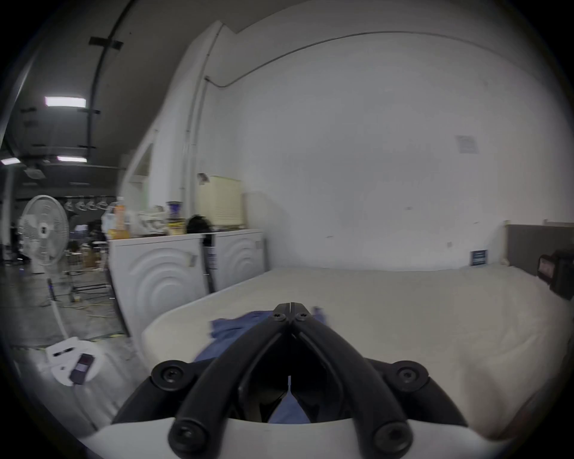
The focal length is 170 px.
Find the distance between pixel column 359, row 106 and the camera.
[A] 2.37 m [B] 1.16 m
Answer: [B]
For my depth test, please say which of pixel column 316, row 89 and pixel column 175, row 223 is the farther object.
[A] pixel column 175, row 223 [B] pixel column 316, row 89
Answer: [B]
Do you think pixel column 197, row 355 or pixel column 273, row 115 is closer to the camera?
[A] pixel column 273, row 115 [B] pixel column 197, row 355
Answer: [B]
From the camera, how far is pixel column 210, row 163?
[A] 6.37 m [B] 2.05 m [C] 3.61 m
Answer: [B]
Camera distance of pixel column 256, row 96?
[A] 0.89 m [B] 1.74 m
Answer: [B]
